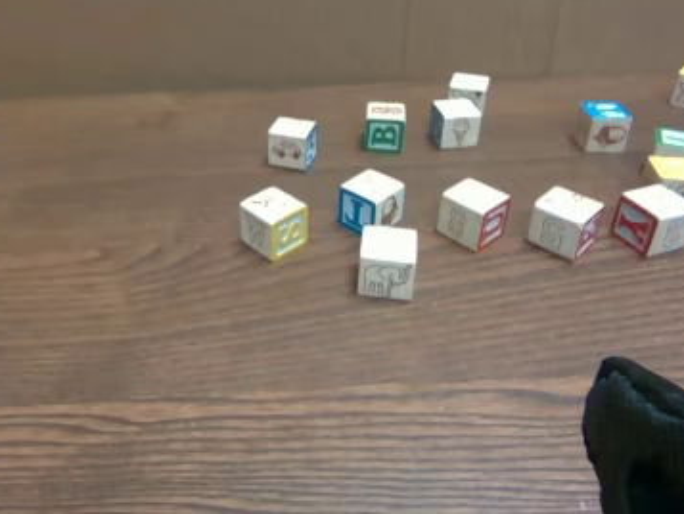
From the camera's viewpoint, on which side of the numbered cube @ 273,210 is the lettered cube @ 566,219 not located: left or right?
Left.

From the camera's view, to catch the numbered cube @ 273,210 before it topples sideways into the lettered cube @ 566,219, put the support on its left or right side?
Right.

